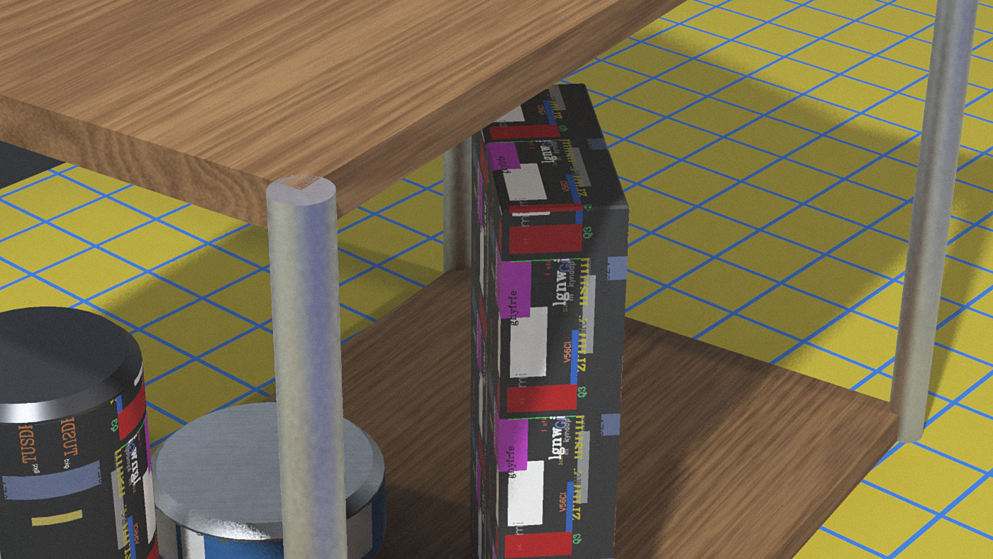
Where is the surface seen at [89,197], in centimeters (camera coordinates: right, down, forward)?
(-20.1, -4.0, 102.7)

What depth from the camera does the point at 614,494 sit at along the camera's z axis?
25.46 inches

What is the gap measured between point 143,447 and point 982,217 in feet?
1.69

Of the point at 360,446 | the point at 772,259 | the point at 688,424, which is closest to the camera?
the point at 360,446

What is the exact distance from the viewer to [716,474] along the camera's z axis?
2.620 feet

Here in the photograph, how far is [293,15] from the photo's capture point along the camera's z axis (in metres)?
0.52

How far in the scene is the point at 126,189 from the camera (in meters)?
1.03

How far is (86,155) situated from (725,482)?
385 millimetres

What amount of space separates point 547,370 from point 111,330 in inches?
5.46

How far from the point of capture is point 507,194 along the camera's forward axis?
23.78 inches

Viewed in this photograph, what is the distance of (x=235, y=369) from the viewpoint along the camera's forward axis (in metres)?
0.89

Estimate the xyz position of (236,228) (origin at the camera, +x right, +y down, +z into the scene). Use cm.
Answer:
(-12.5, -2.5, 100.0)

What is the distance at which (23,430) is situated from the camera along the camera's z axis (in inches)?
24.07

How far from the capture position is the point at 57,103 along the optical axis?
1.559 ft

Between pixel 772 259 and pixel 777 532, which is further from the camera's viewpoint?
pixel 772 259

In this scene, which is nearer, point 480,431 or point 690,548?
point 480,431

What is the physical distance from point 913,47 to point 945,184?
0.44 meters
